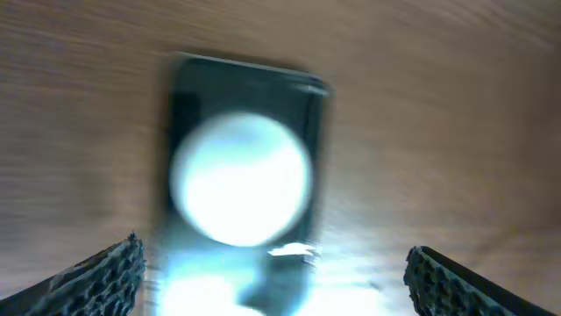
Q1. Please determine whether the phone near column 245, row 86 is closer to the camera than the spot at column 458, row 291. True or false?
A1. False

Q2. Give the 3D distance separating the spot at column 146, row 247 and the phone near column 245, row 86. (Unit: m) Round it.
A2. 0.08

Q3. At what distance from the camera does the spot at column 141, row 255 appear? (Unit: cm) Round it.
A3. 10

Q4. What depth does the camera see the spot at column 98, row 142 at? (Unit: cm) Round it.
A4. 10

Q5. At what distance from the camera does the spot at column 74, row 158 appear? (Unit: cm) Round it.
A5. 10

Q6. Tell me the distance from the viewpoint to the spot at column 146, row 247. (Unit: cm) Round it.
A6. 11

